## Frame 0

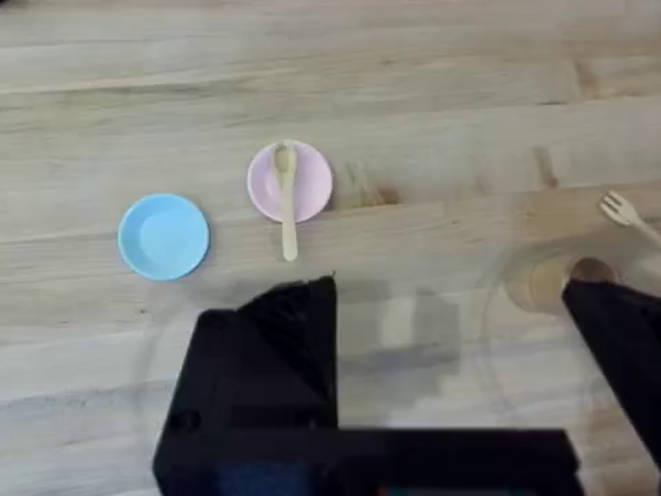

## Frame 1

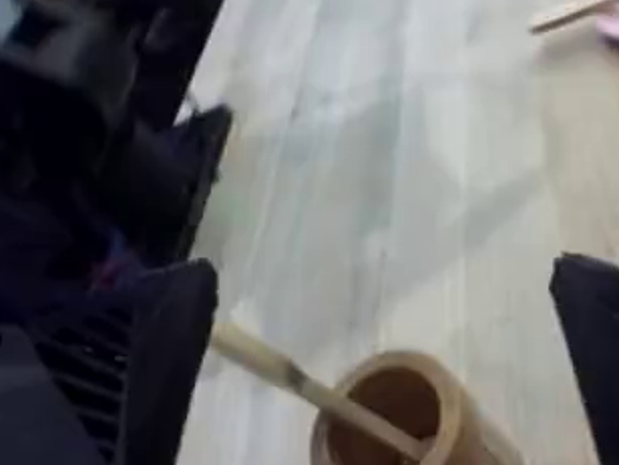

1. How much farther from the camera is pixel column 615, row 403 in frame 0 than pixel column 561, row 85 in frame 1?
93 mm
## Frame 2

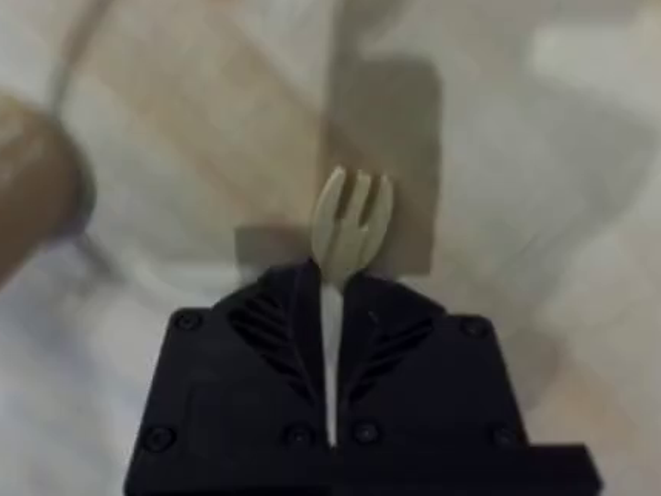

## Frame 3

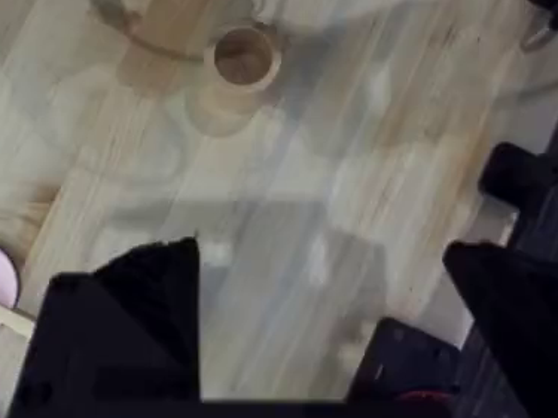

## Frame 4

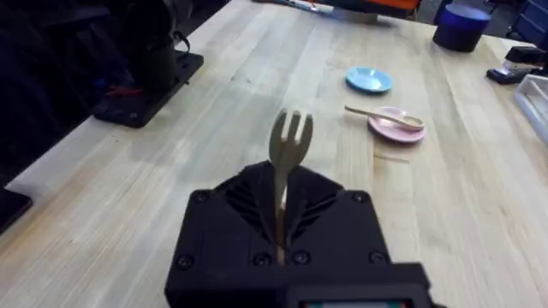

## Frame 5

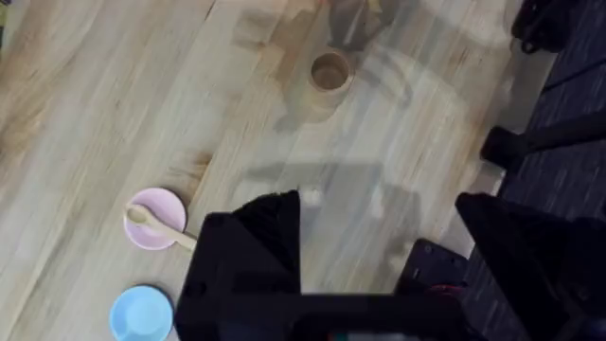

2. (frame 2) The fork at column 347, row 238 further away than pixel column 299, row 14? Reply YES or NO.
YES
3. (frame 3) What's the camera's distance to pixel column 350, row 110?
475 mm
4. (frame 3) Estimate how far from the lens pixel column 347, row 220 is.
467 mm
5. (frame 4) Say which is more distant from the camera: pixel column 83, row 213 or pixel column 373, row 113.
Pixel column 373, row 113
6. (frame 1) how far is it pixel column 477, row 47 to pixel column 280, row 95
165 mm
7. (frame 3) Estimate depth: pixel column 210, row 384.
440 mm
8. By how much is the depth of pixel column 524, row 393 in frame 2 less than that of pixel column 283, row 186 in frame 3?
227 mm
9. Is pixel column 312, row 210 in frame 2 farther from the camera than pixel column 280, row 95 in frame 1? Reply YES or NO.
NO
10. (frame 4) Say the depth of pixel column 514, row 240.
321 mm
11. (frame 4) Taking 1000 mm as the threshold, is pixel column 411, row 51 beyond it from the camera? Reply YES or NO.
NO
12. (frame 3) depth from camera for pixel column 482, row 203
486 mm
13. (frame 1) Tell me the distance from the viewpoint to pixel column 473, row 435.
237 mm
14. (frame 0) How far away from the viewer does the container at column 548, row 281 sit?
456 mm
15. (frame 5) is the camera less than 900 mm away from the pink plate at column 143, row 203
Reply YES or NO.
YES
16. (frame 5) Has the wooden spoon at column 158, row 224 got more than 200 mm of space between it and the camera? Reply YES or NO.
YES
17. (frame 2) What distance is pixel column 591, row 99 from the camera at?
172 mm
